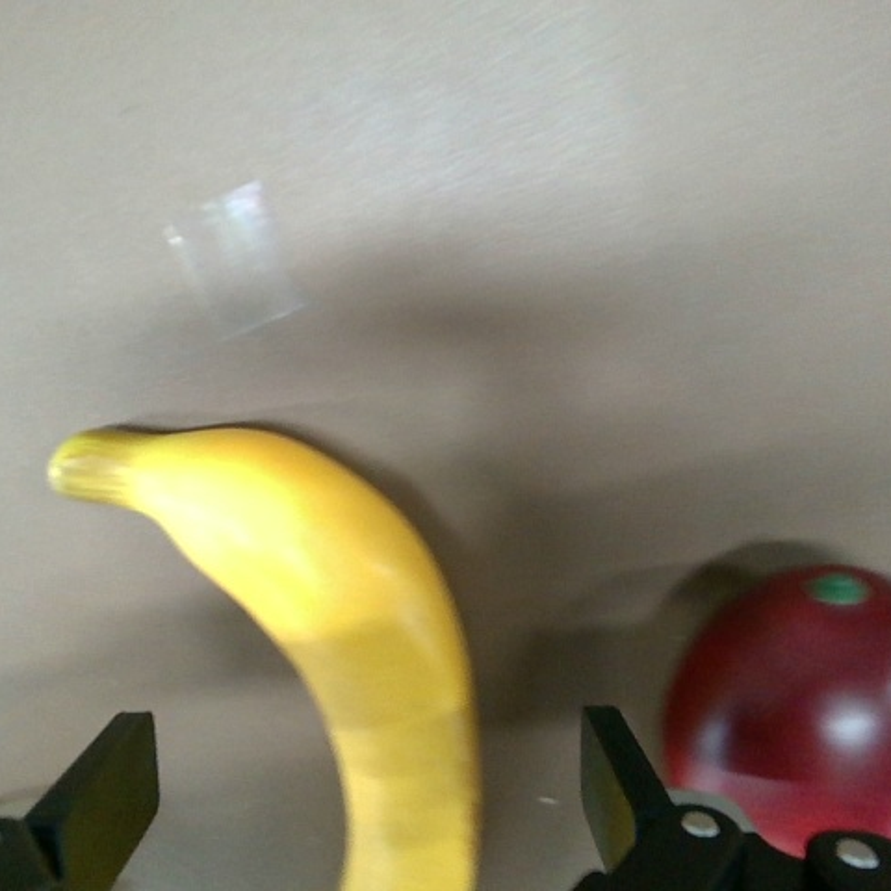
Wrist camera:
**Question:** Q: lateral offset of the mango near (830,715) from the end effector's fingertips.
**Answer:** Right 3.5 inches

